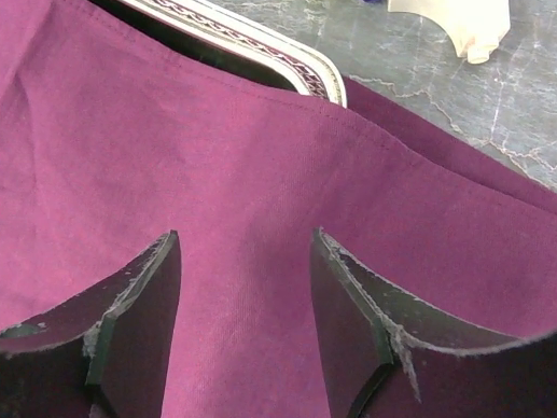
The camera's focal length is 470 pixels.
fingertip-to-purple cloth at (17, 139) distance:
144 mm
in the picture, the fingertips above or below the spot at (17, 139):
below
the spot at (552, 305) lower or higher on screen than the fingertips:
lower
